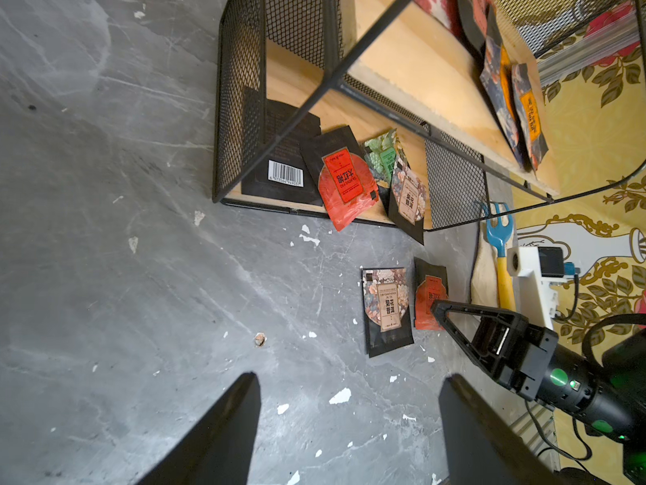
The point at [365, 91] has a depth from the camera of 0.11 m.
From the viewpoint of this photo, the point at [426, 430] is 0.34 m away.
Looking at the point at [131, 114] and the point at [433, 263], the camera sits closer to the point at [131, 114].
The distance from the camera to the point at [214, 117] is 0.24 m.
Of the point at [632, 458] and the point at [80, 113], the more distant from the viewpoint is the point at [632, 458].
